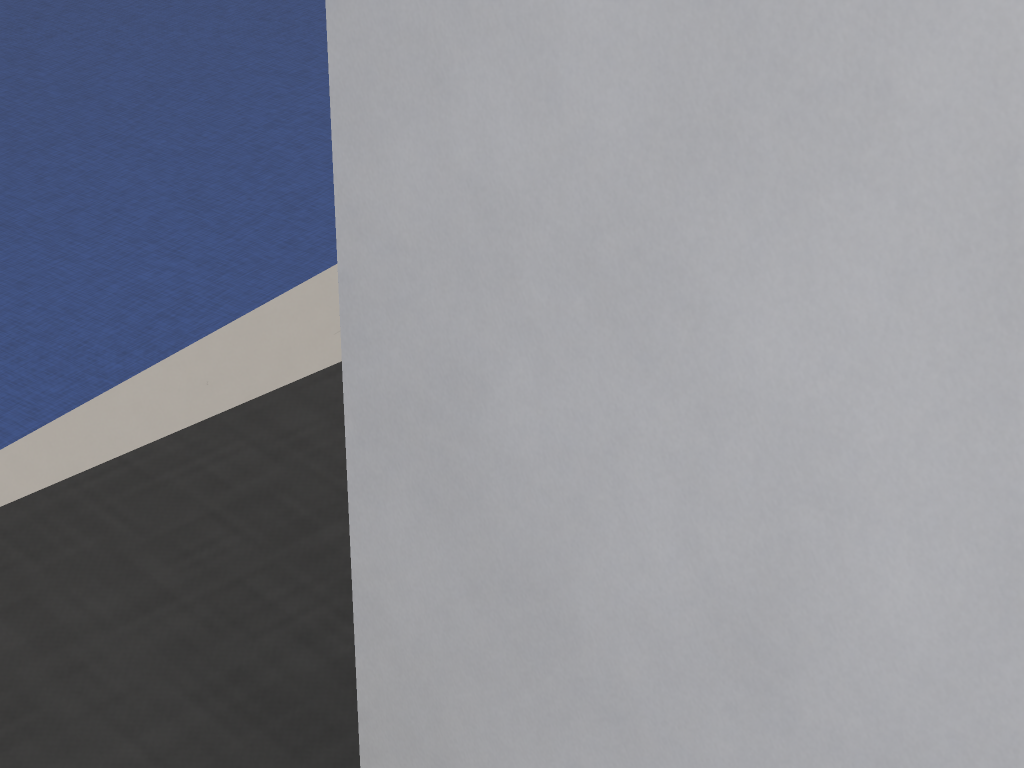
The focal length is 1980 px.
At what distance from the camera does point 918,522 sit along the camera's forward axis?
19.6 cm

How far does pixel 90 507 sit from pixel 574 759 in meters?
0.24

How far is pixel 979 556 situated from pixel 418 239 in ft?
0.32

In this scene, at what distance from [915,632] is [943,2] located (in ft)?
0.21

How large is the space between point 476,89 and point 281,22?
3198 mm

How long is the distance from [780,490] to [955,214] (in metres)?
0.04

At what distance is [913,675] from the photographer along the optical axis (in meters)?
0.20

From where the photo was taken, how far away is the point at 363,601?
0.31m

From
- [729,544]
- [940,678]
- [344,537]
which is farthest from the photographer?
[344,537]

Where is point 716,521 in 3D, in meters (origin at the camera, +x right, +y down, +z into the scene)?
(0.023, 0.016, 0.224)

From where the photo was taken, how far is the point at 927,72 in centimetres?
17.7

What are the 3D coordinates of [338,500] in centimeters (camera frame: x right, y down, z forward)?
(-4.2, 2.8, 48.0)

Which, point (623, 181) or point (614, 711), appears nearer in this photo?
point (623, 181)

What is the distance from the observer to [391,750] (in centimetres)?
31.7

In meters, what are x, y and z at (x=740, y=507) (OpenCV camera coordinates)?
(0.025, 0.014, 0.220)

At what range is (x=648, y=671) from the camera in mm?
246

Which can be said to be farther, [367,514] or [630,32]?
[367,514]

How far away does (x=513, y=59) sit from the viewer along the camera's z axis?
0.23 metres

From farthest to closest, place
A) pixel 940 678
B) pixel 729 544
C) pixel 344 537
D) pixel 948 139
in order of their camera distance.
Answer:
pixel 344 537, pixel 729 544, pixel 940 678, pixel 948 139

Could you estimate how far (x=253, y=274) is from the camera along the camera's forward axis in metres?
2.54

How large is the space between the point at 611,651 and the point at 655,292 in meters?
0.05

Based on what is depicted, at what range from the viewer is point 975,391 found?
0.604 ft

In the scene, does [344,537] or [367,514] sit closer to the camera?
[367,514]
